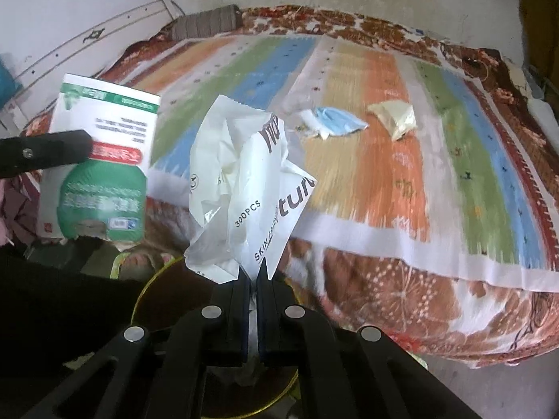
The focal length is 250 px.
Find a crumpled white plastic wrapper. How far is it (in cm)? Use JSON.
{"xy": [249, 180], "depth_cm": 11.4}
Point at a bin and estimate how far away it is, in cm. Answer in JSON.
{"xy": [157, 284], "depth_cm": 34.3}
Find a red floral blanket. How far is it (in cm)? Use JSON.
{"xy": [393, 296], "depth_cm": 25.9}
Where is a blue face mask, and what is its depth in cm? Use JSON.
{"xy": [337, 120], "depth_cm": 40.7}
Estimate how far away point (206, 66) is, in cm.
69.5
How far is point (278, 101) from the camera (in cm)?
49.7
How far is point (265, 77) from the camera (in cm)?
58.7
